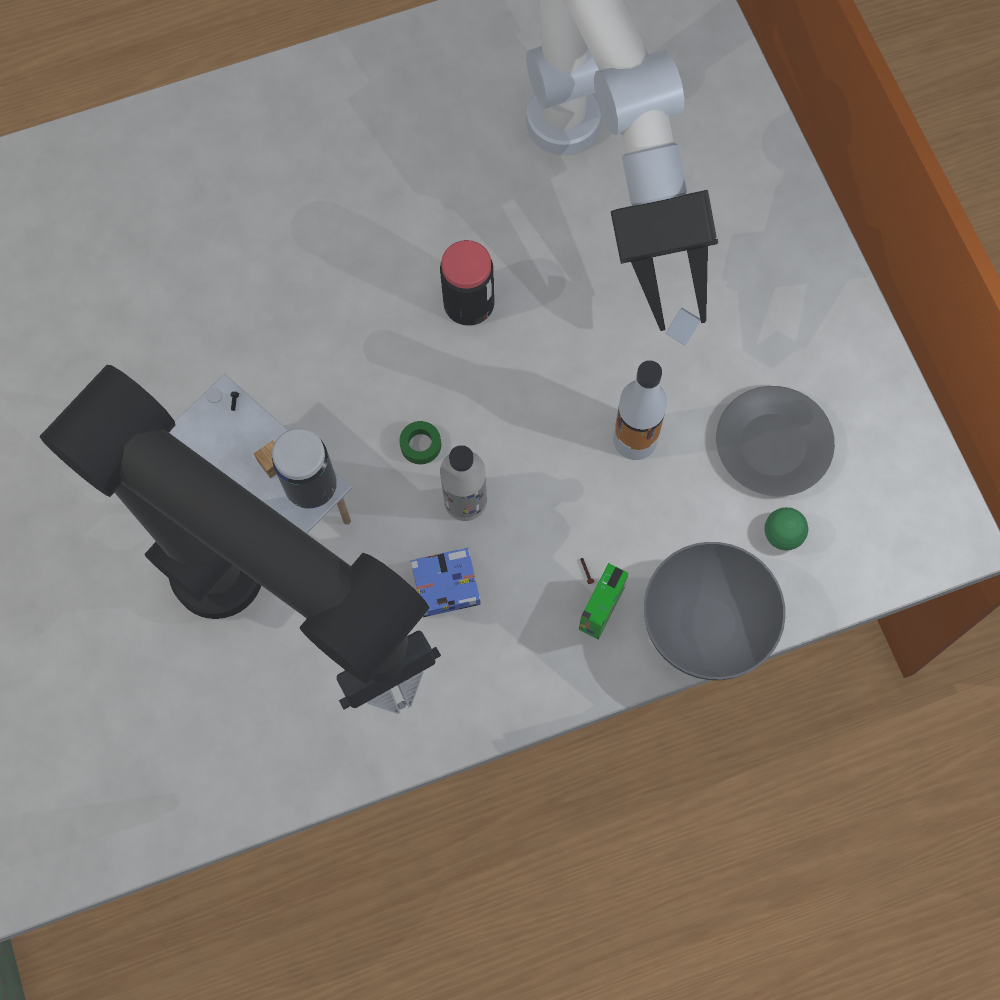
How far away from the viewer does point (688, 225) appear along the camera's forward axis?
6.102ft

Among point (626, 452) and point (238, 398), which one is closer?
point (238, 398)

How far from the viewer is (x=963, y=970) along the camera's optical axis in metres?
2.518

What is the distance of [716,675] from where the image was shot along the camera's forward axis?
6.157 feet

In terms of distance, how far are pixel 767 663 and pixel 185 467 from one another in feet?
4.867

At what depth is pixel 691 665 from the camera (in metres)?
1.899

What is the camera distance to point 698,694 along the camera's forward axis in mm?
2672

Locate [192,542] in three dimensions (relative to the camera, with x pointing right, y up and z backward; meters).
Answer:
(-0.360, -0.050, -1.740)

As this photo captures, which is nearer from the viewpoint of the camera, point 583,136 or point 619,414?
point 619,414

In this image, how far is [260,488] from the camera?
6.009ft

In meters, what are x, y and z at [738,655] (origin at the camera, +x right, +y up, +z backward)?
(0.307, -0.200, -1.910)

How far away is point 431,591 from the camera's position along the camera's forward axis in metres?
1.927

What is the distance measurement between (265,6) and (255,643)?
5.700 ft

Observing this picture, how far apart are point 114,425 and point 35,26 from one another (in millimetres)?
2003

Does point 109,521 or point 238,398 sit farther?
point 109,521

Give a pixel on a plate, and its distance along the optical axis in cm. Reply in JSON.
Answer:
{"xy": [775, 441], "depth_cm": 201.5}

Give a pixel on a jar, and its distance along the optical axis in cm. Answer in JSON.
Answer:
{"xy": [304, 468], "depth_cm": 171.4}

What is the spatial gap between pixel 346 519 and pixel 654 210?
0.566 meters

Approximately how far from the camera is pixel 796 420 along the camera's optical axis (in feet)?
6.636
